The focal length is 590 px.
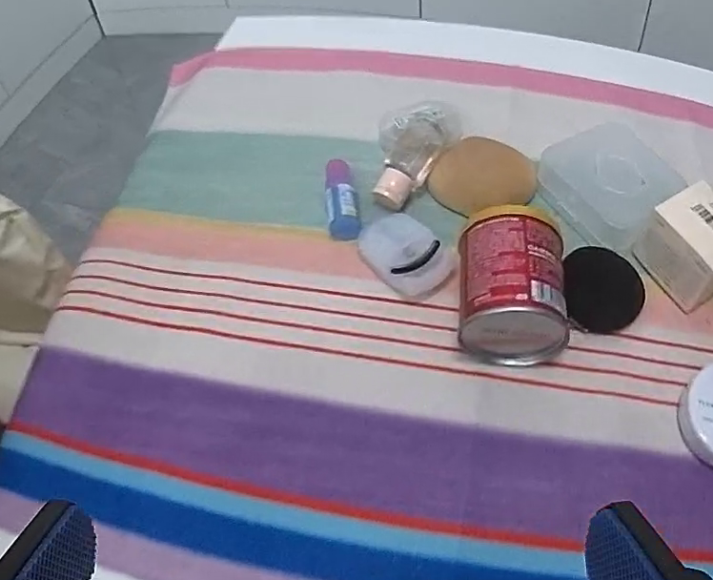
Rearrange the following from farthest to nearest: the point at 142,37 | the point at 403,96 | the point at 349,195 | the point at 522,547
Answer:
the point at 142,37, the point at 403,96, the point at 349,195, the point at 522,547

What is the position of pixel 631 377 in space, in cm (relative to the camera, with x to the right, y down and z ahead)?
(14.5, 4.4, 28.2)

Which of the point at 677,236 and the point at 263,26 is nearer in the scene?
the point at 677,236

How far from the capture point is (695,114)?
401 millimetres

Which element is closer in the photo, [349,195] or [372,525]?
[372,525]

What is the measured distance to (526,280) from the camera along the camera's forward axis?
0.837 ft

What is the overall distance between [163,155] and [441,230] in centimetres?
20.8

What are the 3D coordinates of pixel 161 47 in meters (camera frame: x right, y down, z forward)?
(-0.489, -0.628, 1.347)

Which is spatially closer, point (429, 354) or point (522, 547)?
point (522, 547)

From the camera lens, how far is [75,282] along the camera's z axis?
0.340 meters

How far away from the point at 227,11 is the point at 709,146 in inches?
47.59

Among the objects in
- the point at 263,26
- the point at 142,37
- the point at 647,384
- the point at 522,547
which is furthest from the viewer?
the point at 142,37

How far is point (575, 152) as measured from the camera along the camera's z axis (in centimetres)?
34.2

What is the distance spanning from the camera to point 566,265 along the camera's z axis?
31.2cm

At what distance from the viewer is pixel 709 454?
0.798 ft

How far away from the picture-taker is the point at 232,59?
467mm

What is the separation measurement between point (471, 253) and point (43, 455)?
0.248m

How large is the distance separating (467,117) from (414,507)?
0.273m

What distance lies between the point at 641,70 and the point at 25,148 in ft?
4.134

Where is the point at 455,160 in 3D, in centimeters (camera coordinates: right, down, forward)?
(6.1, -8.0, 35.4)

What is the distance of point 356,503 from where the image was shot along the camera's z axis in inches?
10.09

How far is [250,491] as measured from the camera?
262mm

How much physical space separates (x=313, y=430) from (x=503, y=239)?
129 millimetres
